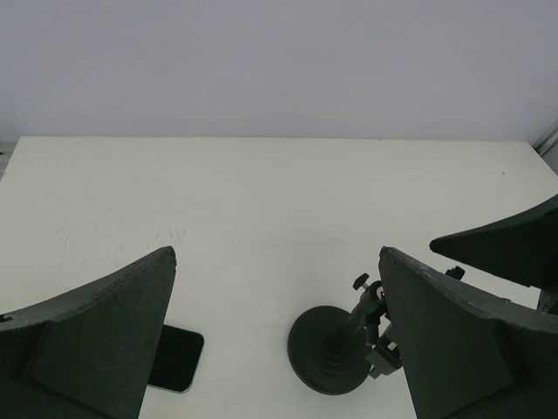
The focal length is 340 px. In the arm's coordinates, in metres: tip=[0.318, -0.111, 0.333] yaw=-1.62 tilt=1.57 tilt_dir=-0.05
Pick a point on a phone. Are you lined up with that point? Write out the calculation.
Phone: pixel (179, 351)
Where the gripper would land, going straight down: (242, 402)
Gap right in the picture ≈ -0.082 m
Gap up in the picture ≈ 0.052 m
Picture right, in the arm's axes = (cos(yaw), sin(yaw)) = (cos(-1.62), sin(-1.62)) = (-0.049, -0.999)
Picture up, in the arm's axes = (-sin(yaw), cos(yaw)) = (0.999, -0.049)
Move = gap right · picture right + gap up · picture up = -0.082 · (-0.049, -0.999) + 0.052 · (0.999, -0.049) = (0.056, 0.079) m
New position = tip + move = (0.318, -0.111) + (0.056, 0.079) = (0.374, -0.032) m
Distance to move = √(0.056² + 0.079²) = 0.097 m
Lined up (within 0.02 m)? 0.097 ≥ 0.02, so no
